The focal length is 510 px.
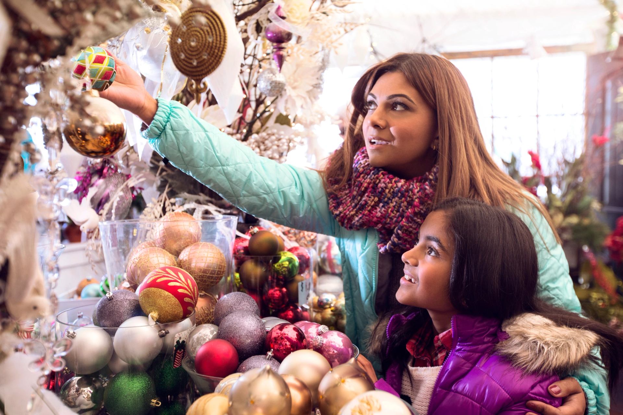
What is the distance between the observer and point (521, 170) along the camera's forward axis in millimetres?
3590

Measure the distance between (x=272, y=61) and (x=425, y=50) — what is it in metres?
2.82

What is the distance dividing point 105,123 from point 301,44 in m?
0.82

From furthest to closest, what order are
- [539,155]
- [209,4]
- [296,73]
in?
1. [539,155]
2. [296,73]
3. [209,4]

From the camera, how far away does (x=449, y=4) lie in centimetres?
391

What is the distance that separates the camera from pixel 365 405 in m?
0.50

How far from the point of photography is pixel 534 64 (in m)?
4.83

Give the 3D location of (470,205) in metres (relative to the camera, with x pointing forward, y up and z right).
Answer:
(0.96, 0.00, 0.30)

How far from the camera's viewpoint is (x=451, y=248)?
36.3 inches

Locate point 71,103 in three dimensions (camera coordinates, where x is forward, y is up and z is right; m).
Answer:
(0.40, 0.08, -0.19)

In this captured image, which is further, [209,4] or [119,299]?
[119,299]

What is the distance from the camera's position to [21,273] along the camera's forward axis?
395 millimetres

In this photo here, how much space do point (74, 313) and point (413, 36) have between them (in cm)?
363

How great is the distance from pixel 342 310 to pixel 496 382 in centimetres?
50

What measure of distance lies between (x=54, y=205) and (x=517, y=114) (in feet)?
16.7

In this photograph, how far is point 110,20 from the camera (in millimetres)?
405

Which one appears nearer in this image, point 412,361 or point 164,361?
point 164,361

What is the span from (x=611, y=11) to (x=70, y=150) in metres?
1.83

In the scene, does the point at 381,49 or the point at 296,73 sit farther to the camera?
the point at 381,49

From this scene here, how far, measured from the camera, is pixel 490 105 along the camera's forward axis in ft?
16.0

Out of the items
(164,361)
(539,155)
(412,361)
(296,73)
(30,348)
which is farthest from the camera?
(539,155)

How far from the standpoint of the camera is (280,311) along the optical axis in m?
1.07

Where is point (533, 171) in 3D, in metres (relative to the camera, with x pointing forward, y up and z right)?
(3.12, 0.22, 1.37)
